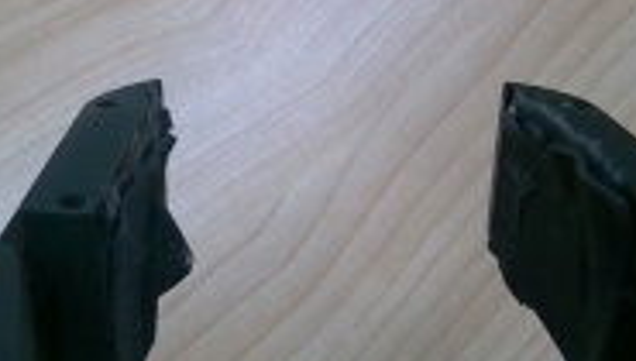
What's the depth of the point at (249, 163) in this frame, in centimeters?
approx. 18.5 centimeters
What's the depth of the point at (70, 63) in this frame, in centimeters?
approx. 18.1 centimeters
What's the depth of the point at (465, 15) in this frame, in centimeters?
approx. 21.2 centimeters
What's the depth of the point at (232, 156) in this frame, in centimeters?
approx. 18.5 centimeters
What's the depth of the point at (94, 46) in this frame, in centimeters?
approx. 18.4 centimeters
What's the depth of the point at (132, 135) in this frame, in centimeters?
approx. 9.0 centimeters
